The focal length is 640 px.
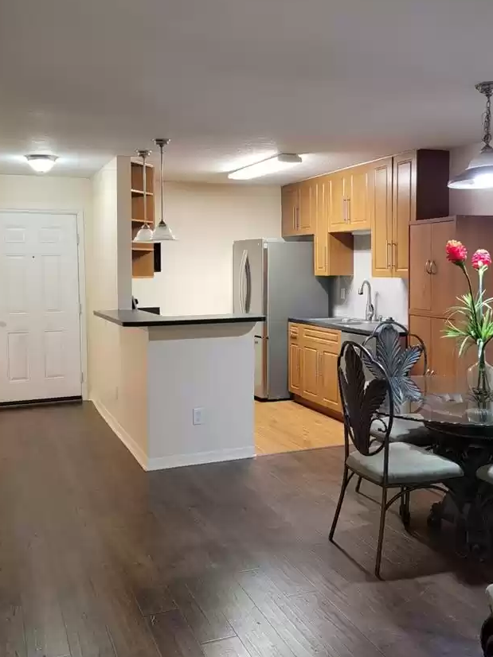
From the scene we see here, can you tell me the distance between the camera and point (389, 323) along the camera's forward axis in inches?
176

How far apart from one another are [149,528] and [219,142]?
277 cm

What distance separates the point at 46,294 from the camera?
21.5 feet

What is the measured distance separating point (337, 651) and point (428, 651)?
1.11 feet

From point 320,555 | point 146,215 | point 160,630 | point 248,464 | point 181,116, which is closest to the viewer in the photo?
point 160,630

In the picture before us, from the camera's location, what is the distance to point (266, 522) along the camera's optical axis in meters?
3.66

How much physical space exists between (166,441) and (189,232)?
310 centimetres

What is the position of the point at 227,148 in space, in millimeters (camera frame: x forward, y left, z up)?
(5001, 150, 1417)

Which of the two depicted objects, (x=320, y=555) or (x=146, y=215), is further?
(x=146, y=215)

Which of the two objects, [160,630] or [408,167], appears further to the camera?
[408,167]

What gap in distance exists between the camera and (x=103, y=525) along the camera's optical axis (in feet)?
11.9

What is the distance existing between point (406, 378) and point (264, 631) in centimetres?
178

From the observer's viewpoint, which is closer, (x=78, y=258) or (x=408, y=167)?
(x=408, y=167)

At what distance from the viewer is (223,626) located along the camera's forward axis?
8.63 feet

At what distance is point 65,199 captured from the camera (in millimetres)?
6582

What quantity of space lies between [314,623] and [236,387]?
2323mm

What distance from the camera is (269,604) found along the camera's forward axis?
9.12ft

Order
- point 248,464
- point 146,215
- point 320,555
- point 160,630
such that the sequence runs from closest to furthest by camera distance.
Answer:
1. point 160,630
2. point 320,555
3. point 248,464
4. point 146,215

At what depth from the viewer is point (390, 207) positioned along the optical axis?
5.46m

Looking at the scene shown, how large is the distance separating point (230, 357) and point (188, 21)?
2738 mm

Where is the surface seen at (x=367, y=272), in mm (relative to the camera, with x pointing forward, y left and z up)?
(6414, -1208, 564)

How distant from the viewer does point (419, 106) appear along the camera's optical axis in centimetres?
370

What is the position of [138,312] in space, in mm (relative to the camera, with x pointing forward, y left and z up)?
(5164, 861, 127)
